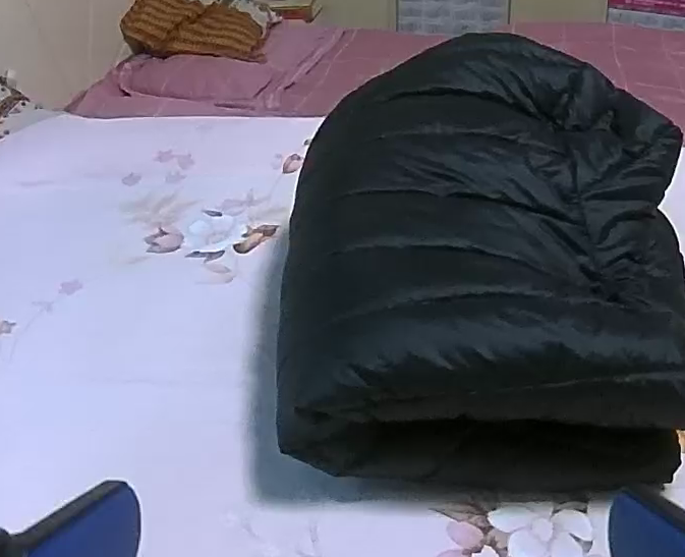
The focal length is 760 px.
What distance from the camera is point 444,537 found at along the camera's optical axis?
373 mm

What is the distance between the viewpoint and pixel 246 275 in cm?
58.4

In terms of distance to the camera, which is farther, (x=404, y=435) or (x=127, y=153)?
(x=127, y=153)

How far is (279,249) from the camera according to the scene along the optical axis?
612 mm

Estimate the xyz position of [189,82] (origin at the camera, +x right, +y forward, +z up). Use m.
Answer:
(-0.362, 1.736, 0.461)

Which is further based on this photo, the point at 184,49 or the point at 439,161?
the point at 184,49

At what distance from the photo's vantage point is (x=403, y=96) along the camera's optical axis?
1.635 feet

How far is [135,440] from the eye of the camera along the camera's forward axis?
438 mm

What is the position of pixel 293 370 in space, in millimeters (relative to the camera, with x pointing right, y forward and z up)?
(-25, 379, -46)

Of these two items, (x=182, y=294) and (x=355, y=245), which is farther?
(x=182, y=294)

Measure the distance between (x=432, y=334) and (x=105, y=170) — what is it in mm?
499

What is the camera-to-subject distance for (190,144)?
774mm

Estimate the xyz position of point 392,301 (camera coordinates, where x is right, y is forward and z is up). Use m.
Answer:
(0.024, 0.368, -0.011)

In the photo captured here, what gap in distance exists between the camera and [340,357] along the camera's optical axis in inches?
13.95

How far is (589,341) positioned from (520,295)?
4.3 centimetres

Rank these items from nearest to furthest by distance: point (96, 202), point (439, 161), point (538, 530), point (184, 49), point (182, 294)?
point (538, 530) < point (439, 161) < point (182, 294) < point (96, 202) < point (184, 49)

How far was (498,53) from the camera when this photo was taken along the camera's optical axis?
505 millimetres

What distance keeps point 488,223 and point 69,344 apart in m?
0.30

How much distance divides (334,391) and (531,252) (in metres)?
0.13

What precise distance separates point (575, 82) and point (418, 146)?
12.8 cm

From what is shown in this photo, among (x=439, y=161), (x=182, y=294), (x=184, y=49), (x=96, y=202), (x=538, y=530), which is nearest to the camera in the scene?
(x=538, y=530)

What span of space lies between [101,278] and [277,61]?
56.24 inches

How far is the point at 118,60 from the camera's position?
5.973ft
